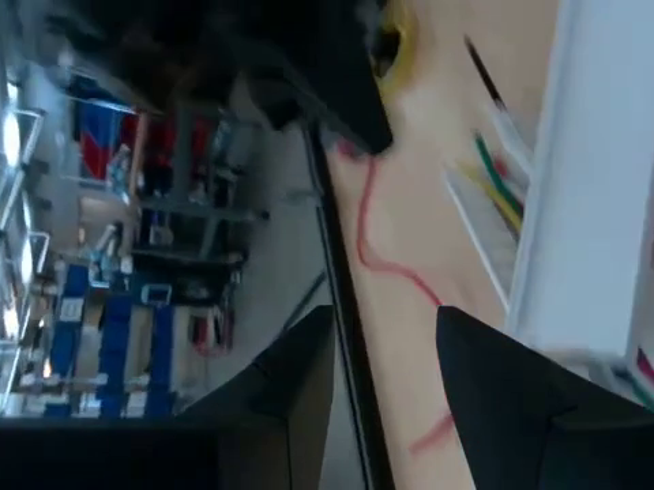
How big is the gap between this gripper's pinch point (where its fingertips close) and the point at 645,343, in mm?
153

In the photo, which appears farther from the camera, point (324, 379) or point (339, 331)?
point (339, 331)

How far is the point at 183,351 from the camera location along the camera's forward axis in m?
4.054

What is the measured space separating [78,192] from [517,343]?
461.4 centimetres

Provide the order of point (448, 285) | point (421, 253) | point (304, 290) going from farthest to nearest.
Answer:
point (304, 290)
point (421, 253)
point (448, 285)

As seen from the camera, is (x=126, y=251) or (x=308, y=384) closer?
(x=308, y=384)

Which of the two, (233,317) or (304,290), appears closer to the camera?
(304,290)

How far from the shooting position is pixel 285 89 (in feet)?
0.702

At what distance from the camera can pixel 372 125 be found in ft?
0.588

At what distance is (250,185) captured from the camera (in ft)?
12.467

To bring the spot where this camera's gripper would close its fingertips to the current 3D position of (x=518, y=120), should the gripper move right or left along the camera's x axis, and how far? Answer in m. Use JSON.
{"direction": "right", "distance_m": 0.107}

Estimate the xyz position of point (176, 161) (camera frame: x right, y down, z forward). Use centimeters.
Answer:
(-114.8, -64.1, 344.9)

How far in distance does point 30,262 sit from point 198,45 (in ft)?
15.578

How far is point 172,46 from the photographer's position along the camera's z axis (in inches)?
8.06

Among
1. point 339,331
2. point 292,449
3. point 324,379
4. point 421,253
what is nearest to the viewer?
point 292,449

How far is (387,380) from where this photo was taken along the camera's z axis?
37.6 centimetres

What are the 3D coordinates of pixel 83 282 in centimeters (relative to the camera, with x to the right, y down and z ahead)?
(-223.5, 34.7, 417.0)

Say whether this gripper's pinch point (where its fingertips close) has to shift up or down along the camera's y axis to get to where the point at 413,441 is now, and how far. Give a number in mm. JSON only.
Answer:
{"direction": "down", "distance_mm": 132}

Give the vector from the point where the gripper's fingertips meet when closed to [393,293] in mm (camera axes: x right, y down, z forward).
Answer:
(42, 23, 278)

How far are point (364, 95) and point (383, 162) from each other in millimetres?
257

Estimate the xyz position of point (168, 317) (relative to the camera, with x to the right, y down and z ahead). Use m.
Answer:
(-1.450, 0.670, 4.122)

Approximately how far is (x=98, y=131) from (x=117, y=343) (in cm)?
186.8

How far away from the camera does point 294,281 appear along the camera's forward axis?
2.602 m

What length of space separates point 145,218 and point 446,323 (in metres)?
3.598

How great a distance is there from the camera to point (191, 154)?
11.770 ft

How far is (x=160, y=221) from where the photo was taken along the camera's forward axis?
3.481 m

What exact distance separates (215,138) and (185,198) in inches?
25.80
